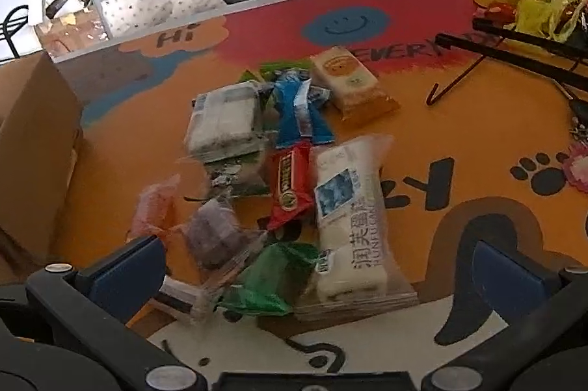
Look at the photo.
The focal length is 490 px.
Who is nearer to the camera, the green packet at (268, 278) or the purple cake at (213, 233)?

The green packet

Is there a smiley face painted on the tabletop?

Yes, there is.

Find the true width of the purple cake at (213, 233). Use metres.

About 0.038 meters

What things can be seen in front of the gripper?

There is a pile of wrapped snack packets, a cardboard box on the left, and a black hanger-like frame and a yellowish plastic bag on the right.

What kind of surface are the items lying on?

They are on a mostly orange surface with colourful cartoon-style pictures and lettering.

